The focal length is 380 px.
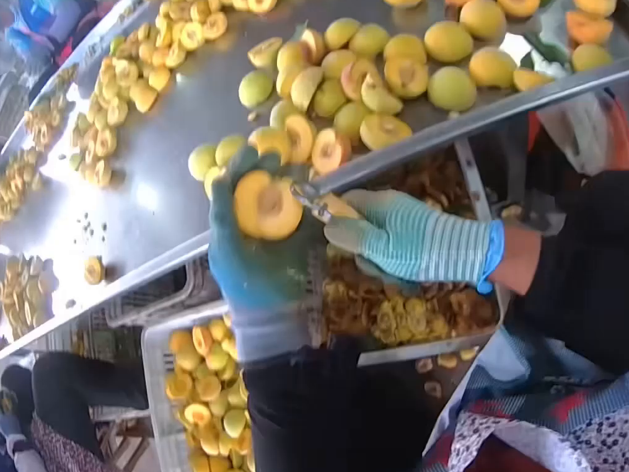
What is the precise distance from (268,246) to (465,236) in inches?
6.28

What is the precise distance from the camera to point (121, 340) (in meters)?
1.06

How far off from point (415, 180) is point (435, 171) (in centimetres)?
5.0

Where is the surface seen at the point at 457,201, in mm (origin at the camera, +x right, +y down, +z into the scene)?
(287, -72, 733)

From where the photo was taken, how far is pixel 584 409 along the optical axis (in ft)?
0.68

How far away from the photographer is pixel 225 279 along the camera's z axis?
0.30 meters

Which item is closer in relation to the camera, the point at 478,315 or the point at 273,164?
the point at 273,164

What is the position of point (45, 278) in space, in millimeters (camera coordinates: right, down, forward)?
(-742, 105, 857)

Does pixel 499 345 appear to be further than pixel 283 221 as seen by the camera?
Yes

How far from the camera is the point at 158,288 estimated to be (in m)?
0.98

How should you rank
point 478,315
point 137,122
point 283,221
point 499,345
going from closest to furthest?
point 283,221 → point 499,345 → point 478,315 → point 137,122

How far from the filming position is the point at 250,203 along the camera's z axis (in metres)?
0.33

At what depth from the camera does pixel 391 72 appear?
1.412 feet

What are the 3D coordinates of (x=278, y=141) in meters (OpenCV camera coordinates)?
(-0.048, -0.125, 0.491)

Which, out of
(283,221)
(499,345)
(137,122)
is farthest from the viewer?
(137,122)

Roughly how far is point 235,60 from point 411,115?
422 millimetres

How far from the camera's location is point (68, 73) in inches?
47.53

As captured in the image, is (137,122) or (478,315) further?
(137,122)

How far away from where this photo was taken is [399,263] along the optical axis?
286 millimetres

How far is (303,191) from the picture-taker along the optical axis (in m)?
0.32

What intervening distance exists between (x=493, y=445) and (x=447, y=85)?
38.6cm

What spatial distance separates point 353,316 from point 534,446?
0.47 meters

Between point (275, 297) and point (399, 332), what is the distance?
1.205 ft
